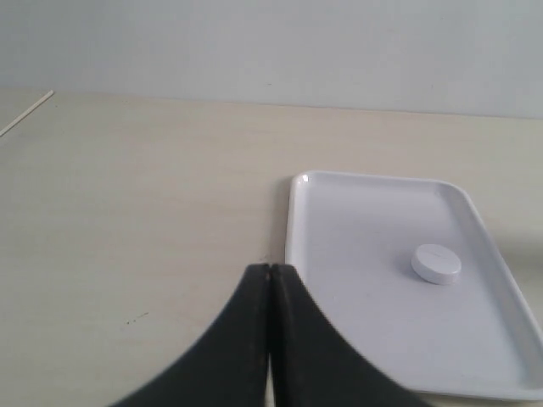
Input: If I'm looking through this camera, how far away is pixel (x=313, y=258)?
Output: Around 38.4 centimetres
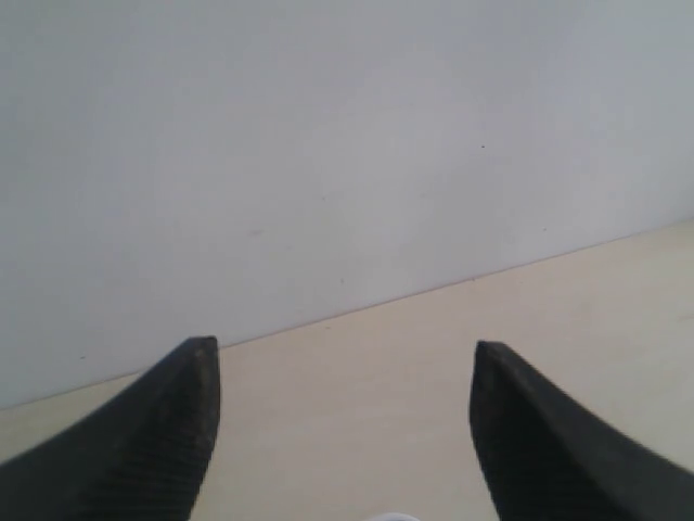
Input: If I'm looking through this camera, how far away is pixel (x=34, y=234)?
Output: Around 41.7 centimetres
